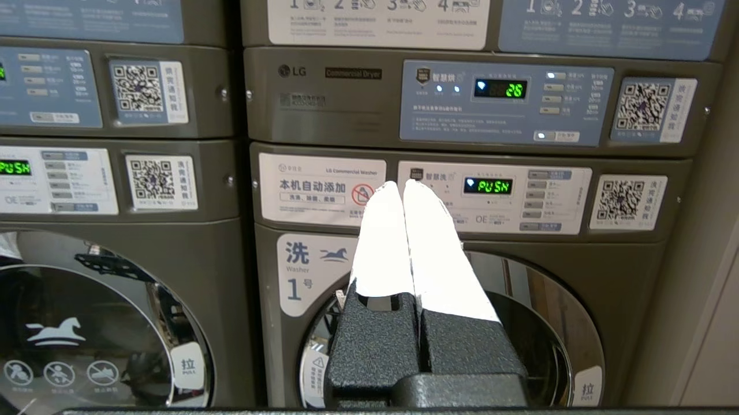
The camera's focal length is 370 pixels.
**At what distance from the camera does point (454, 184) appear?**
53.8 cm.

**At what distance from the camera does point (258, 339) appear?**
72.1 cm.

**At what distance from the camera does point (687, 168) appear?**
54.9 cm.

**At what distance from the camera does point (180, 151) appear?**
56.0 cm.

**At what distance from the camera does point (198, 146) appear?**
56.2 cm.

